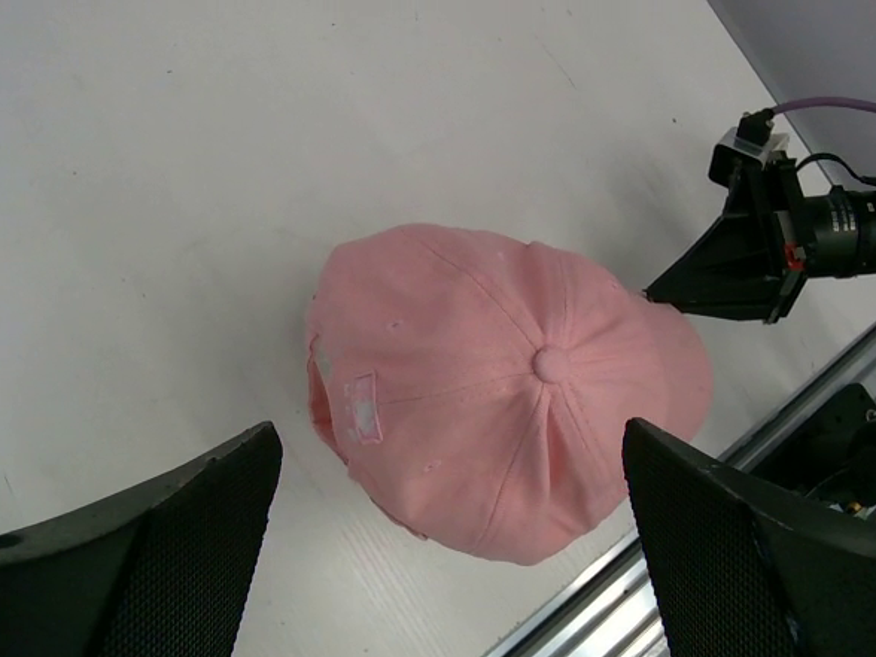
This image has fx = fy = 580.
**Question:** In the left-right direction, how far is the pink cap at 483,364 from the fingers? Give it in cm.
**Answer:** right 1.5 centimeters

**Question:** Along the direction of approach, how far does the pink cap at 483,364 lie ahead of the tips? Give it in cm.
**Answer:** 6.0 centimeters

